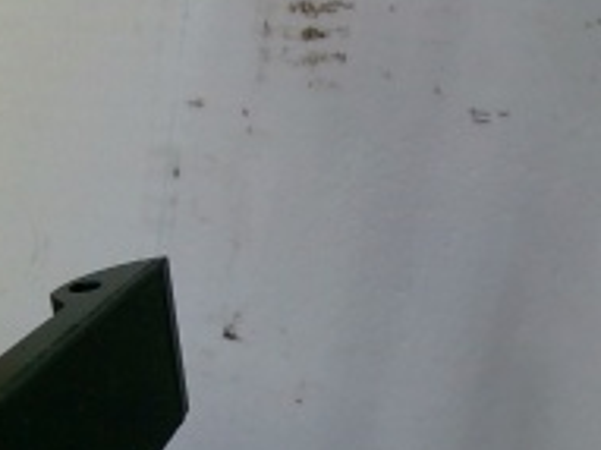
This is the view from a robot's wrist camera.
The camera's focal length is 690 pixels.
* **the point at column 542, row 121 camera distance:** 0.268 meters
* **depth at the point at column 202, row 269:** 0.320 meters
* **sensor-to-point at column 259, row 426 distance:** 0.309 meters
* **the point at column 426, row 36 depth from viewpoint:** 0.286 meters
